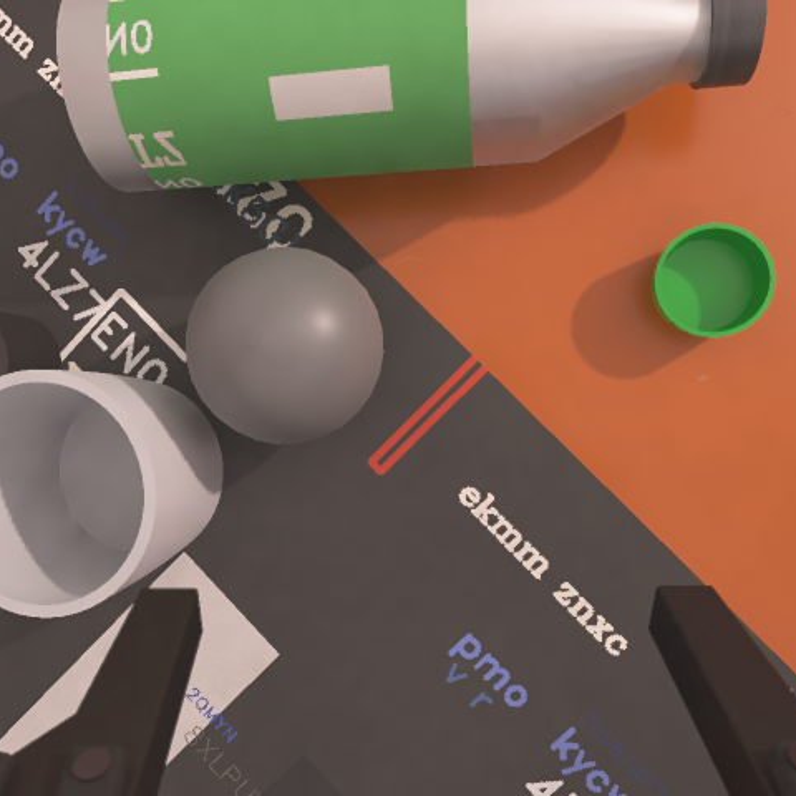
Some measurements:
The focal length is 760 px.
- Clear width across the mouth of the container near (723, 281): 3 centimeters
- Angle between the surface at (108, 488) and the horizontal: 0°
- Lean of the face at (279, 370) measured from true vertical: 69°
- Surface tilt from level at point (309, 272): 52°
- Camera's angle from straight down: 7°
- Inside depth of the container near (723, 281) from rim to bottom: 1 centimeter
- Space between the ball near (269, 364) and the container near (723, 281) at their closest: 8 centimeters
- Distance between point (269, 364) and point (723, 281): 15 centimeters
